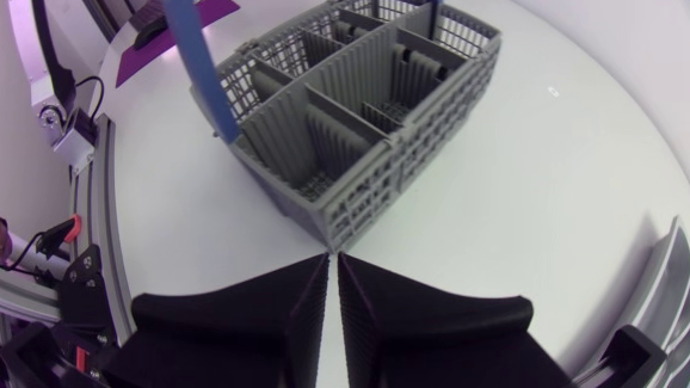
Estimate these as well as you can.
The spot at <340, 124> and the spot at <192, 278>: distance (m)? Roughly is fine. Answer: 0.20 metres
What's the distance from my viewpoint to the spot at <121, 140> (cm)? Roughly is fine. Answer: 33 centimetres
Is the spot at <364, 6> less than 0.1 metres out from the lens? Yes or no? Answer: No
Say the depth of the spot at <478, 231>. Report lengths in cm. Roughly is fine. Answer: 22 centimetres
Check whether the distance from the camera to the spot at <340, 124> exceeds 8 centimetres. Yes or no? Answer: Yes
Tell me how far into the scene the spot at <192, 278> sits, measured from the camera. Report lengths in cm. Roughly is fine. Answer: 23 centimetres
